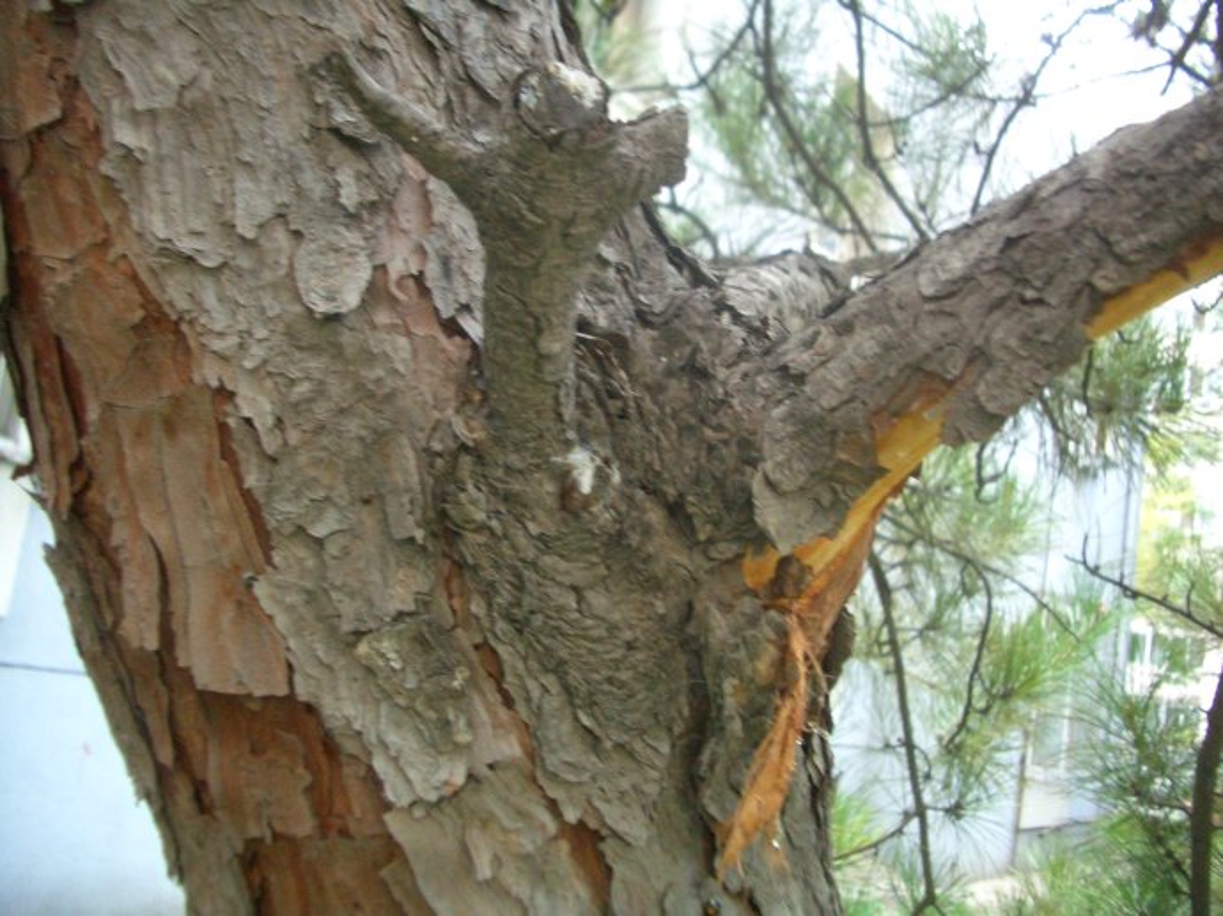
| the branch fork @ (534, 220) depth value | 29.0 inches |
